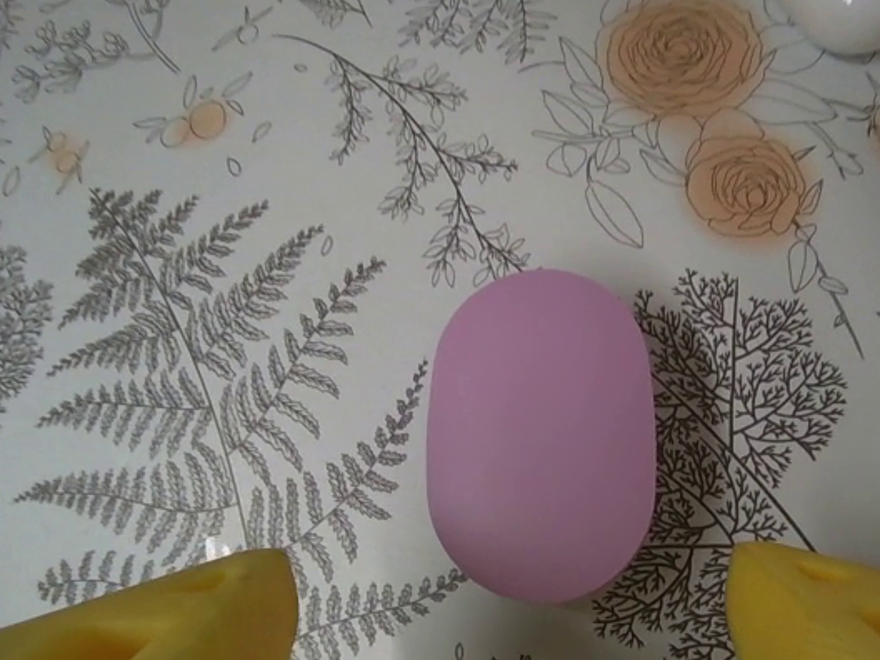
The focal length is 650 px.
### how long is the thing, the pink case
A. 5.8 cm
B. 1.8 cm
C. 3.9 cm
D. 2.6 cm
A. 5.8 cm

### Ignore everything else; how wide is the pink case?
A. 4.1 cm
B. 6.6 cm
A. 4.1 cm

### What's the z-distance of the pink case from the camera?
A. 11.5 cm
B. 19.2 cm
A. 11.5 cm

